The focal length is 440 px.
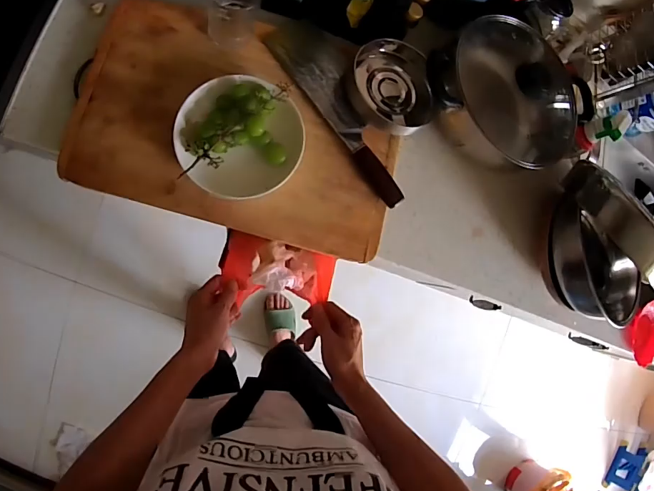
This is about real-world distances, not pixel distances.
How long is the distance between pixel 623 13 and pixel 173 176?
883 mm

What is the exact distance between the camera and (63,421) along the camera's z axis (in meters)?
1.203

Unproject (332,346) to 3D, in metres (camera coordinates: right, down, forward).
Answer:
(0.008, 0.126, 0.540)

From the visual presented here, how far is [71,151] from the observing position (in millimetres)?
545

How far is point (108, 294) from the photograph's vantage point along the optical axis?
1.433 m

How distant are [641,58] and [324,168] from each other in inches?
23.82

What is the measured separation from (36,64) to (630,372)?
277.6 cm

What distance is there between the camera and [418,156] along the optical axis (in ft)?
2.319

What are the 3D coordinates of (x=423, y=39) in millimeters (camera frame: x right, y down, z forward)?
(203, -401, 787)

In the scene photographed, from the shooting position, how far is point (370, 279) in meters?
1.566

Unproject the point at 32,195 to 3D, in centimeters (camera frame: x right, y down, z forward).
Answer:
(-103.7, -18.3, 130.1)

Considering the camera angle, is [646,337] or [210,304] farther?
[646,337]

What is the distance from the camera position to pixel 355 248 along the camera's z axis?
0.645 m

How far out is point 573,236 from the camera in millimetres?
629

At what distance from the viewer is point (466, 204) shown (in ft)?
2.429

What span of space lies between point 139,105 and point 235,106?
0.467 feet

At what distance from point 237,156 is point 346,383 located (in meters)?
0.326

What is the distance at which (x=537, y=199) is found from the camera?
0.733 meters

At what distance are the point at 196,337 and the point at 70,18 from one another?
21.79 inches
